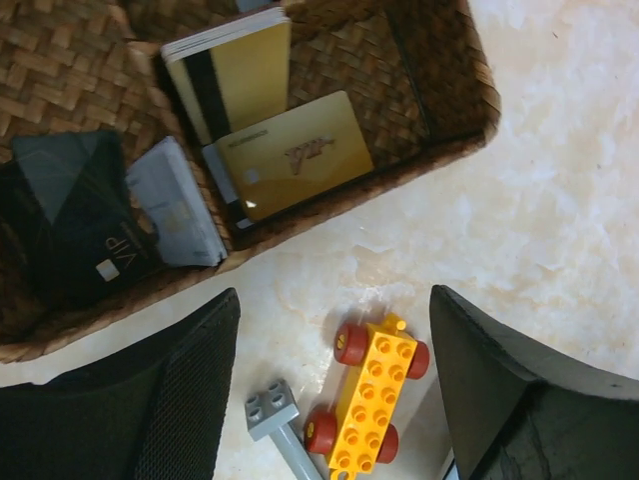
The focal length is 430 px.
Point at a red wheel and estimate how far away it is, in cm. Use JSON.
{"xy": [352, 334], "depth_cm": 27.7}
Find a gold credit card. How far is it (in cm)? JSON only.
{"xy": [300, 154], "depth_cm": 27.4}
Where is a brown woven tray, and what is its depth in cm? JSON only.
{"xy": [32, 67], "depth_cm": 23.1}
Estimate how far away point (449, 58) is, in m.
0.237
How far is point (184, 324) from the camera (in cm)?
10.8
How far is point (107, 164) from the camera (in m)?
0.247
